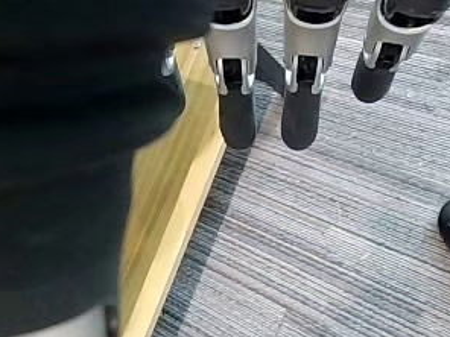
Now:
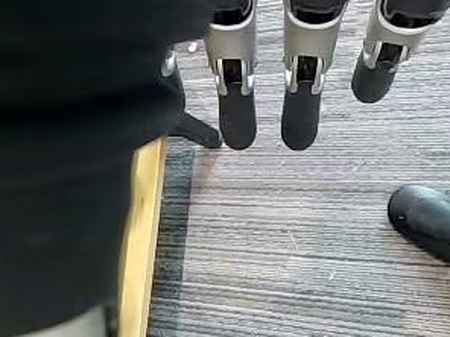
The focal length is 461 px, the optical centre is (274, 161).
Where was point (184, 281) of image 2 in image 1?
[227, 215]
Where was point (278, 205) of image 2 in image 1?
[334, 176]
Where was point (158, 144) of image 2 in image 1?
hidden
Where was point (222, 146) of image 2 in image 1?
hidden
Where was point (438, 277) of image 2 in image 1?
out of view
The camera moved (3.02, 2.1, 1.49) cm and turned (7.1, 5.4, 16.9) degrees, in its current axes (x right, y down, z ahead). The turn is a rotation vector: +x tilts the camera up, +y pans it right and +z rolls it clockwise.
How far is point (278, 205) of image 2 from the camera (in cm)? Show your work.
Match in image 1: (334, 176)
Lens distortion: small
With the camera's turn undone = (334, 176) rotated by (-7.1, -5.4, -16.9) degrees = (301, 221)
Shift in x = 301 - 278 = 23 px
Pixels from centre = 301 - 274 = 27 px
Depth = (focal length * move right - pixels from centre * move ahead) / shift = (461 * 3.02 - 27 * 1.49) / 23 = (1392.22 - 40.23) / 23 = 1351.99 / 23 = 58.8 cm
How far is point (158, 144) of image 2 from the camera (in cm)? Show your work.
Match in image 1: hidden, so can't triangulate
Estimated depth: about 56.1 cm
